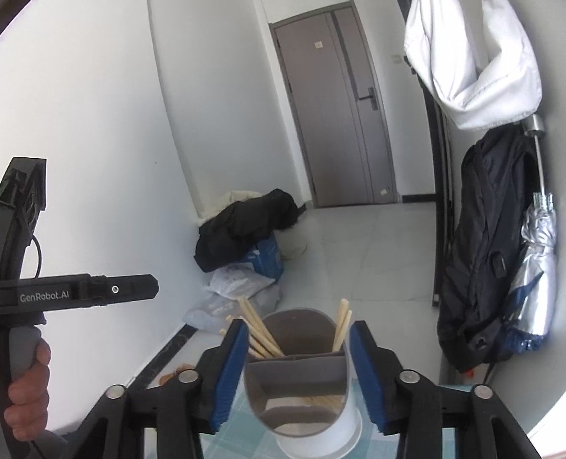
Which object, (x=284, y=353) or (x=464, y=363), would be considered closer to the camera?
(x=284, y=353)

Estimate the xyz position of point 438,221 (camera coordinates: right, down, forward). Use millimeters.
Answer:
(545, -40, 797)

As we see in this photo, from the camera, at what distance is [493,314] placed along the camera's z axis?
0.294 meters

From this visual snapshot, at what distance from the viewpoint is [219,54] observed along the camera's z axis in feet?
4.969

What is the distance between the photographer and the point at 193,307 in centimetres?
122.2

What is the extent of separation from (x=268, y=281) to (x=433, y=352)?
83.9 cm

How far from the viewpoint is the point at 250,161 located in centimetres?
182.5

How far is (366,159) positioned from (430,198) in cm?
69.9

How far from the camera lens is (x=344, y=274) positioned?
1385mm

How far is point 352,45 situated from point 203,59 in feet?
4.292

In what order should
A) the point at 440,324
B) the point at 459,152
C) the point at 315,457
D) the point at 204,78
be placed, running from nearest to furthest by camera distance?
the point at 315,457, the point at 440,324, the point at 459,152, the point at 204,78

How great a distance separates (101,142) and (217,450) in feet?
3.666

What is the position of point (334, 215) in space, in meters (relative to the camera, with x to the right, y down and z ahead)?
(0.468, -0.137, 2.349)

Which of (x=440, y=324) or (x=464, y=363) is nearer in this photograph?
(x=464, y=363)

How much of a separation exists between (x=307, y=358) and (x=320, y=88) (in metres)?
2.410

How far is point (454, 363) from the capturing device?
14.42 inches

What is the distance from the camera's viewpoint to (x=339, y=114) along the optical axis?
2175 millimetres

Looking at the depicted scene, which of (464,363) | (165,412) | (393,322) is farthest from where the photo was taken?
(393,322)

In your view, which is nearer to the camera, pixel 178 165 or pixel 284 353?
pixel 284 353

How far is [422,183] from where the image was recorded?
209.8cm

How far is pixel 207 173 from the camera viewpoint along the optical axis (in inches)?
56.48

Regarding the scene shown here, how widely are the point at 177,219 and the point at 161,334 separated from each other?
55.8cm

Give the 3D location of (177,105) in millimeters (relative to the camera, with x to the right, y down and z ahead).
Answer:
(-581, -692, 1218)
